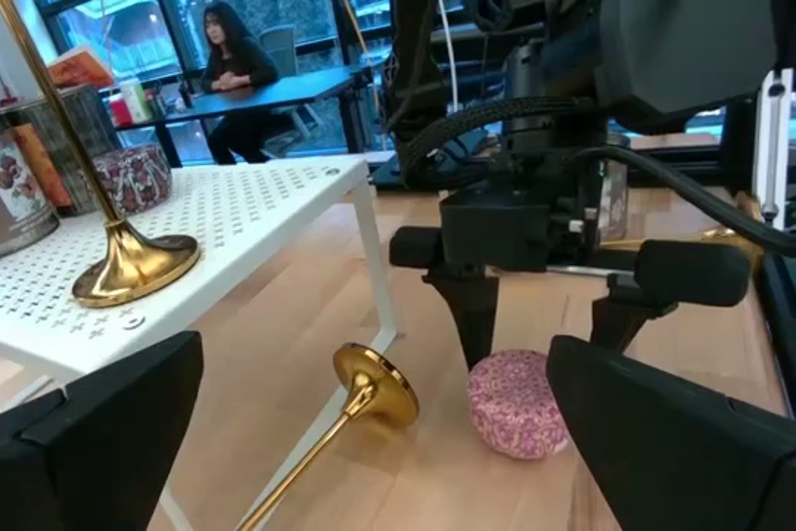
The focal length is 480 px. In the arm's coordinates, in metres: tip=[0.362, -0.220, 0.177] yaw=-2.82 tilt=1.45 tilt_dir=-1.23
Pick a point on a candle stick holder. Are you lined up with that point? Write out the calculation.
Candle stick holder: at (145, 263)
Spot straight below the gripper: below the image
Error right in the image: about -0.107 m
Error up in the image: about 0.124 m
Image right, in the arm's axes = (cos(yaw), sin(yaw)) = (cos(-2.82), sin(-2.82)) = (-0.949, -0.316)
Image up, in the arm's axes = (-sin(yaw), cos(yaw)) = (0.316, -0.949)
Move = error right * image right + error up * image up = -0.107 * (-0.949, -0.316) + 0.124 * (0.316, -0.949) = (0.141, -0.084) m
New position = tip + move = (0.362, -0.220) + (0.141, -0.084) = (0.503, -0.304) m
Length of the move = sqrt(0.141^2 + (-0.084)^2) = 0.164 m
Lined up (within 0.02 m)? 0.164 >= 0.02, so no
